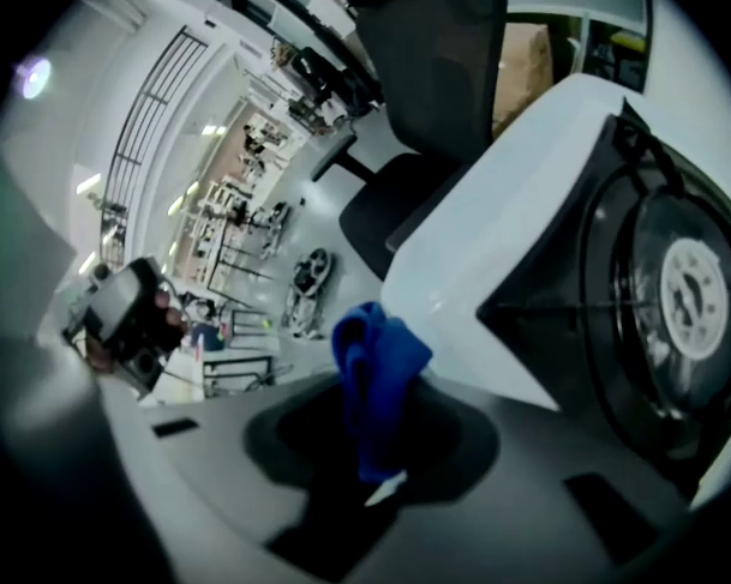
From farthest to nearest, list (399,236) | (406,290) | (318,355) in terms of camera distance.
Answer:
(318,355), (399,236), (406,290)

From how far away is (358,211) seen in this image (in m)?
0.700

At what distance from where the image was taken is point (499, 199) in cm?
15.6

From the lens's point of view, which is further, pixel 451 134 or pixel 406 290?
pixel 451 134

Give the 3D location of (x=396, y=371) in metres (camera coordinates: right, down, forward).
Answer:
(0.016, 0.041, 0.089)

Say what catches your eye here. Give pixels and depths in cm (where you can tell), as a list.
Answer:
- blue cloth [370,343]: 9.8 cm
- portable stove [655,283]

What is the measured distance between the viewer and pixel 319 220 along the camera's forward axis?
178.6 cm

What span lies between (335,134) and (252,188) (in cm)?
336.4

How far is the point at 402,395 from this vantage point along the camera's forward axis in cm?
8.4

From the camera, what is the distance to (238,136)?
304.6cm

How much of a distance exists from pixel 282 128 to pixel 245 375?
4986mm

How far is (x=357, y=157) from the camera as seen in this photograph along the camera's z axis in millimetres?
1710

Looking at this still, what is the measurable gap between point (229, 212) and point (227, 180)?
2.134 metres

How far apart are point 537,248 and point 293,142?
16.966ft

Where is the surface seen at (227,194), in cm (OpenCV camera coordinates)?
(-394.7, -270.2, 404.6)

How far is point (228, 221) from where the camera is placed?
2.817 metres

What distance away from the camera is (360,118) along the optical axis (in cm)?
196.8

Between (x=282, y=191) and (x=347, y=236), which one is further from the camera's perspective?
(x=282, y=191)
